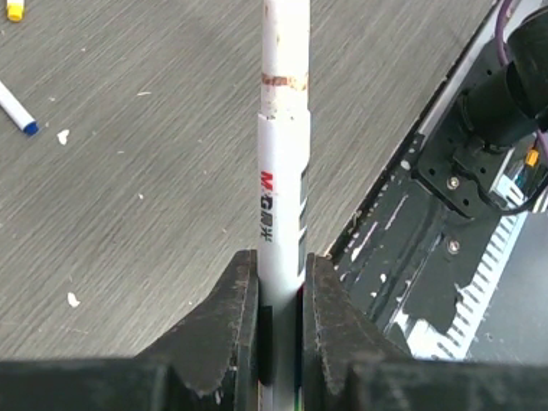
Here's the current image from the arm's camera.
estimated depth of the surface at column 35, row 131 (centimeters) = 36.0
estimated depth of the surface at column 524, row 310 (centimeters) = 47.6
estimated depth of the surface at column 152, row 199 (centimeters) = 38.1
